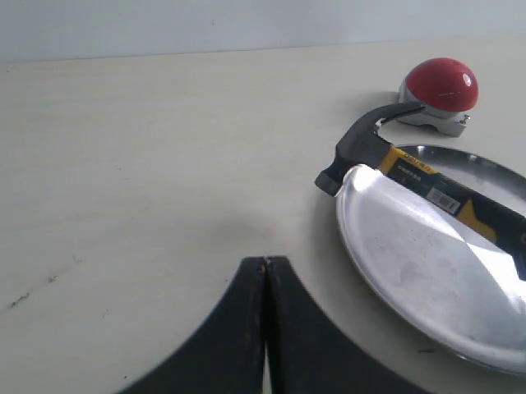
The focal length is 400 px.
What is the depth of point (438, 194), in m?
0.270
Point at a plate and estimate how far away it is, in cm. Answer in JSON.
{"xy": [446, 279], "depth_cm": 35.8}
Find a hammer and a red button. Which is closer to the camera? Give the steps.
Hammer: at (360, 147), depth ≈ 30.9 cm
Red button: at (442, 82), depth ≈ 50.9 cm
Compare the depths: 30.9 < 50.9
Closer to the camera: hammer
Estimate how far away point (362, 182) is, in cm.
43.1
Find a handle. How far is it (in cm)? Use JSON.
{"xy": [486, 217], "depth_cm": 25.4}
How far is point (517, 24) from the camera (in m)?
0.809
